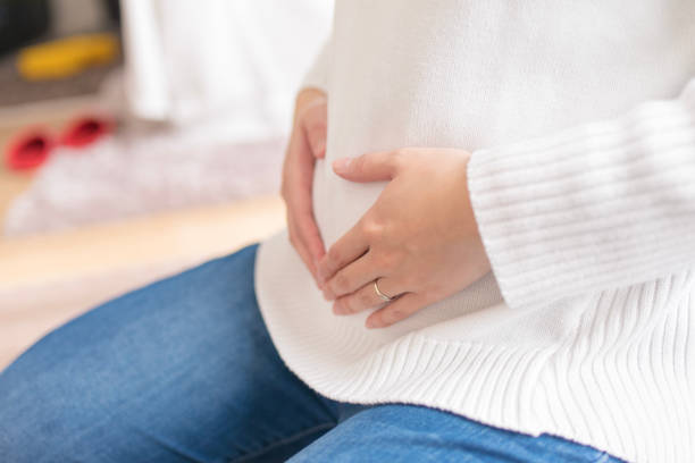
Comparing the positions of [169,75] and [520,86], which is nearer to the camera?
[520,86]

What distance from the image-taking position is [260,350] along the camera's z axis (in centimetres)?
65

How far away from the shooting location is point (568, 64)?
445mm

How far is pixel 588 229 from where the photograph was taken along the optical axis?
15.8 inches

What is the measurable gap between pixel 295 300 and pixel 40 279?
979mm

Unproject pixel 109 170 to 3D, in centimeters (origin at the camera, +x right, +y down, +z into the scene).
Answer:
(-68, -17, 171)

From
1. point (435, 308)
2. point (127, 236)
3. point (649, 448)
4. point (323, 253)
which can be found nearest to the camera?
point (649, 448)

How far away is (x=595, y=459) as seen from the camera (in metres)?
0.41

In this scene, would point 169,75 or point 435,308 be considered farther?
point 169,75

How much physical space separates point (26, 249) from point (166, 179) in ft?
1.26

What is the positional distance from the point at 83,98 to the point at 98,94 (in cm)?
6

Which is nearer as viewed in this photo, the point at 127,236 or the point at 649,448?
the point at 649,448

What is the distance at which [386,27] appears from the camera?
0.49m

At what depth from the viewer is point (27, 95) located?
2564mm

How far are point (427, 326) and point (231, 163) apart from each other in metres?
1.25

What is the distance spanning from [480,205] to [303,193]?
0.26 metres

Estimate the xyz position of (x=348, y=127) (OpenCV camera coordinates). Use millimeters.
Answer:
(1, -94, 539)

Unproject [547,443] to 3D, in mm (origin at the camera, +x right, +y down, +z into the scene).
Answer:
(141, 149, 420)

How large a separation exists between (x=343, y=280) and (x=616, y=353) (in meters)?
0.22

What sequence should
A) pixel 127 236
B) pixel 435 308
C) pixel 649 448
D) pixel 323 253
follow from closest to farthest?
pixel 649 448 < pixel 435 308 < pixel 323 253 < pixel 127 236

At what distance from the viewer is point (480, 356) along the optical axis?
471 millimetres

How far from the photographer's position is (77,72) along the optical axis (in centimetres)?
285

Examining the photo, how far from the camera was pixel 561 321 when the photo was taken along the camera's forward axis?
468mm
